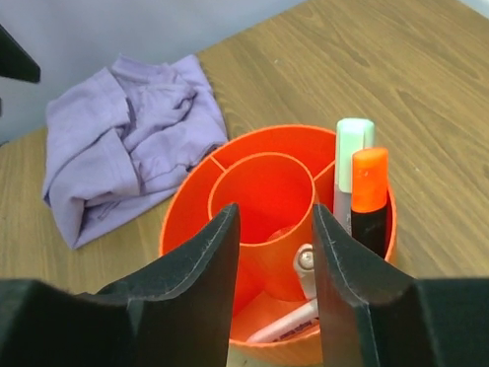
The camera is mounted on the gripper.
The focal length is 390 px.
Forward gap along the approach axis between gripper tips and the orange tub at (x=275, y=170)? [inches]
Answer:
2.9in.
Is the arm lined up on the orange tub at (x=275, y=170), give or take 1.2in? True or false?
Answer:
False.
